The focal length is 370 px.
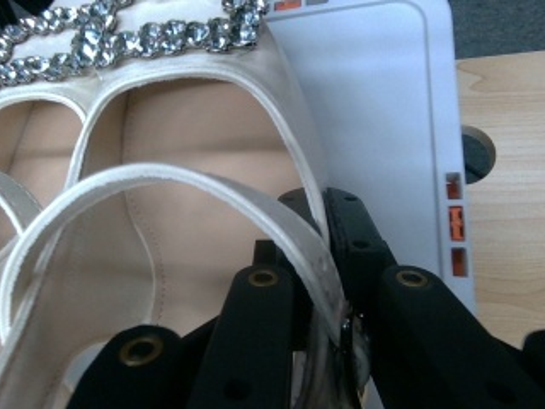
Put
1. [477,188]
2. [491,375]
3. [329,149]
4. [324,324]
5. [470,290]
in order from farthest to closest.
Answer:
1. [477,188]
2. [329,149]
3. [470,290]
4. [324,324]
5. [491,375]

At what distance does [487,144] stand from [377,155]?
0.196 metres

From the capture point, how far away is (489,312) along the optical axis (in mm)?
265

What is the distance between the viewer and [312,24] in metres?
0.167

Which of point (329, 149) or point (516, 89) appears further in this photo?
point (516, 89)

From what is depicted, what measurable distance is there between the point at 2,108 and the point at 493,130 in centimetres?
31.8

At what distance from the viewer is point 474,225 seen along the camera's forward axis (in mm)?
280

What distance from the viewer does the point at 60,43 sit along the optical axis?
0.476ft

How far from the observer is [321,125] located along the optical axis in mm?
156

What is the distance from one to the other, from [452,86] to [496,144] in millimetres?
184

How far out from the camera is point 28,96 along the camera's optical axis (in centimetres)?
13.5

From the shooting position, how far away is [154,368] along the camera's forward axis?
5.4 cm

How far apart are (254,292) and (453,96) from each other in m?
0.115

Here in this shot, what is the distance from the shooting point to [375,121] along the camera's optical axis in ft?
0.489

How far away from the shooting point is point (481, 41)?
908mm

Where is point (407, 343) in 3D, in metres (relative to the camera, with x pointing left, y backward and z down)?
(-0.022, -0.060, 0.023)

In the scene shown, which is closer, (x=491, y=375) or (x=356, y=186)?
(x=491, y=375)

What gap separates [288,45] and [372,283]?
129 millimetres

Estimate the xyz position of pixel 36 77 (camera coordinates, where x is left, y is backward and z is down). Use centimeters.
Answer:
(8.7, -13.7, -4.7)

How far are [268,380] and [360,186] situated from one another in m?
0.102

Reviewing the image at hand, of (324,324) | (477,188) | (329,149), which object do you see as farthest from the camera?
(477,188)

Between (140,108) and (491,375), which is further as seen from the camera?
(140,108)

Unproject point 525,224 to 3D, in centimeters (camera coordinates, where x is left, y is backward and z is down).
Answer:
(-18.8, -27.0, 1.5)
